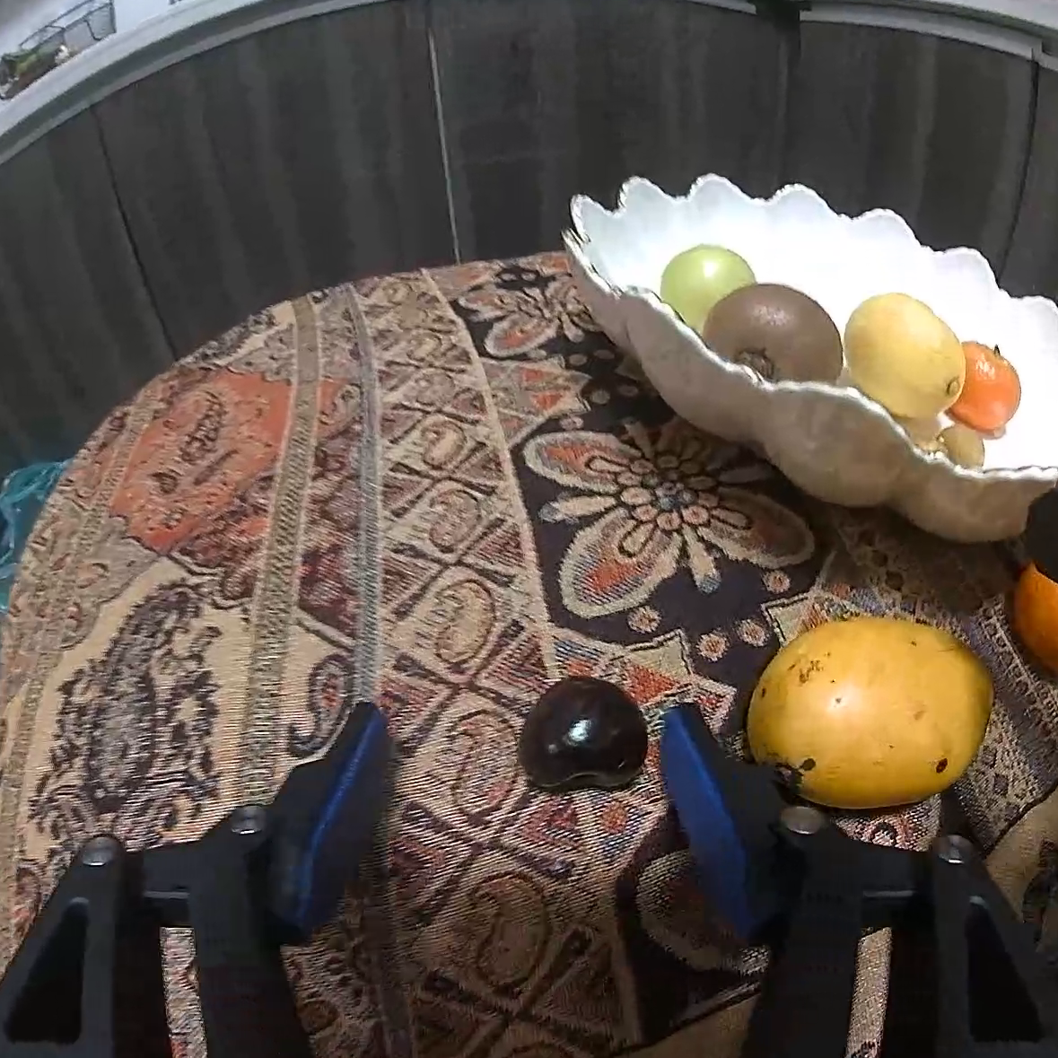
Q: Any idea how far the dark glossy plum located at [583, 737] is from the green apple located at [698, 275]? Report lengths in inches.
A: 7.7 in.
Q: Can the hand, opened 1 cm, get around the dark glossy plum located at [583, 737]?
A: No.
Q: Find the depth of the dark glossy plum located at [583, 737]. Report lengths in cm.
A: 11.2 cm.
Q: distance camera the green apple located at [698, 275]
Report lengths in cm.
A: 20.5 cm.
